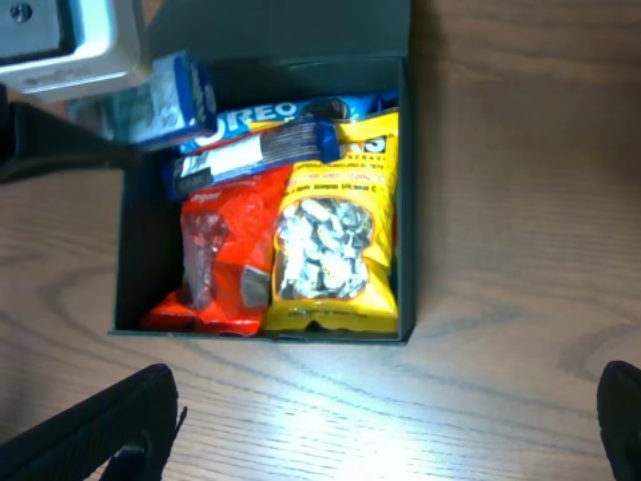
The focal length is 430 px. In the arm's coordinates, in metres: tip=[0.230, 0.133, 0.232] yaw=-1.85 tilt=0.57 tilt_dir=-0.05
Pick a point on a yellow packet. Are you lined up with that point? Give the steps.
Yellow packet: pixel (333, 293)
Going straight down, the gripper lands at: (427, 323)
Offset right in the image: about -0.063 m
Offset up in the image: about 0.023 m
Image right, in the arm's axes = (cos(yaw), sin(yaw)) = (cos(-1.85), sin(-1.85)) = (-0.276, -0.961)
Image up, in the arm's axes = (-sin(yaw), cos(yaw)) = (0.961, -0.276)
Move = offset right * image right + offset up * image up = -0.063 * (-0.276, -0.961) + 0.023 * (0.961, -0.276) = (0.039, 0.054) m
New position = tip + move = (0.230, 0.133) + (0.039, 0.054) = (0.269, 0.187) m
Length of the move = sqrt(0.039^2 + 0.054^2) = 0.067 m
Lined up (within 0.02 m)? 0.067 >= 0.02, so no
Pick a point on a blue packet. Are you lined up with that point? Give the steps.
Blue packet: pixel (299, 140)
Going straight down, the gripper lands at: (427, 323)
Offset right in the image: about -0.078 m
Offset up in the image: about 0.121 m
Image right, in the arm's axes = (cos(yaw), sin(yaw)) = (cos(-1.85), sin(-1.85)) = (-0.276, -0.961)
Image up, in the arm's axes = (-sin(yaw), cos(yaw)) = (0.961, -0.276)
Move = offset right * image right + offset up * image up = -0.078 * (-0.276, -0.961) + 0.121 * (0.961, -0.276) = (0.138, 0.042) m
New position = tip + move = (0.230, 0.133) + (0.138, 0.042) = (0.368, 0.175) m
Length of the move = sqrt(0.138^2 + 0.042^2) = 0.144 m
Lined up (within 0.02 m)? 0.144 >= 0.02, so no
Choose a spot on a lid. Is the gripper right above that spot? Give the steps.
Lid: pixel (265, 31)
Going straight down, the gripper lands at: (427, 323)
Offset right in the image: about -0.106 m
Offset up in the image: about 0.200 m
Image right, in the arm's axes = (cos(yaw), sin(yaw)) = (cos(-1.85), sin(-1.85)) = (-0.276, -0.961)
Image up, in the arm's axes = (-sin(yaw), cos(yaw)) = (0.961, -0.276)
Move = offset right * image right + offset up * image up = -0.106 * (-0.276, -0.961) + 0.200 * (0.961, -0.276) = (0.221, 0.047) m
New position = tip + move = (0.230, 0.133) + (0.221, 0.047) = (0.451, 0.180) m
Length of the move = sqrt(0.221^2 + 0.047^2) = 0.226 m
Lined up (within 0.02 m)? 0.226 >= 0.02, so no
